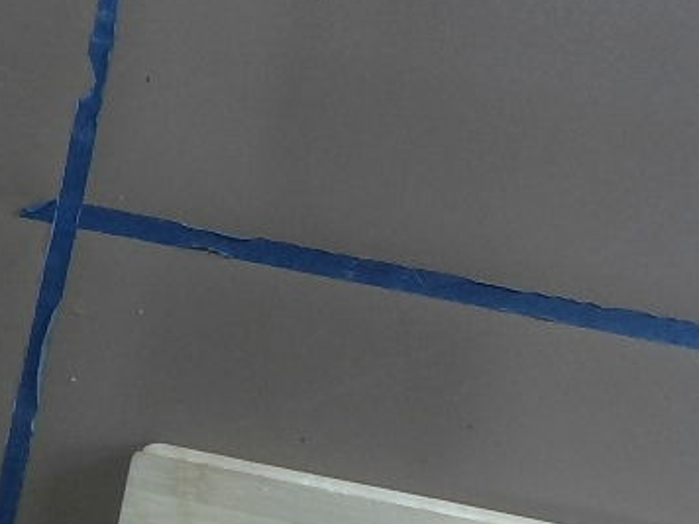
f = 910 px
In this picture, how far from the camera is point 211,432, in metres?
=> 0.359 metres.
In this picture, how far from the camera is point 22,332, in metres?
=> 0.373 metres.
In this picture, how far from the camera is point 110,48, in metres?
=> 0.372 metres.
